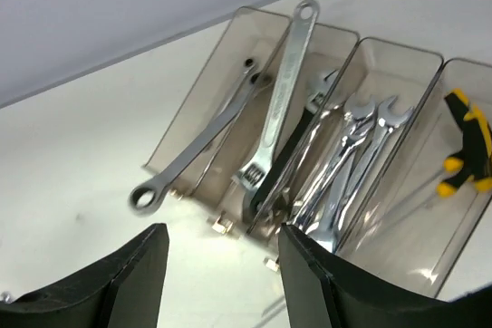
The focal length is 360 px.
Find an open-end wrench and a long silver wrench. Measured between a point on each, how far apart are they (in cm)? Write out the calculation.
Open-end wrench: at (356, 114), depth ≈ 37.7 cm
Long silver wrench: at (147, 197), depth ≈ 38.5 cm
Offset across the image ≈ 24.0 cm
Depth offset = 38.5 - 37.7 = 0.8 cm
Straight-line distance = sqrt(offset across the image^2 + depth offset^2) = sqrt(24.0^2 + 0.8^2) = 24.0 cm
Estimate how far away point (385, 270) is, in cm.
33.3
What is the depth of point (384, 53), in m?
0.352
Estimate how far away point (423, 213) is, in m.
0.330
